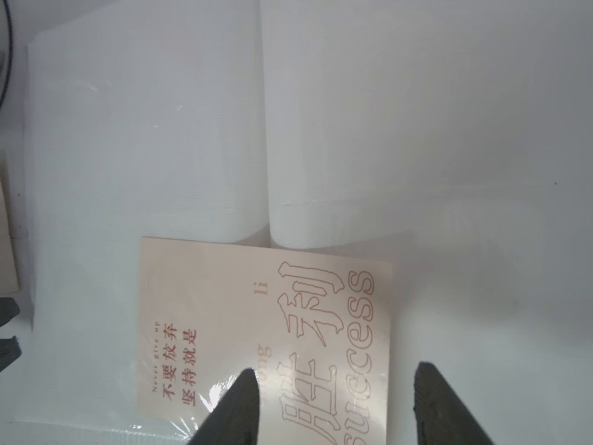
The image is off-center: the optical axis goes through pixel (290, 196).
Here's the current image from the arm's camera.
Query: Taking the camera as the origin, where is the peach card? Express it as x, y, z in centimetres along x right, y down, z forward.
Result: (-3.9, 5.2, 17.3)
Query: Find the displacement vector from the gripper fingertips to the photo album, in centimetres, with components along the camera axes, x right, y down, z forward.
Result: (-11.3, -10.7, 10.7)
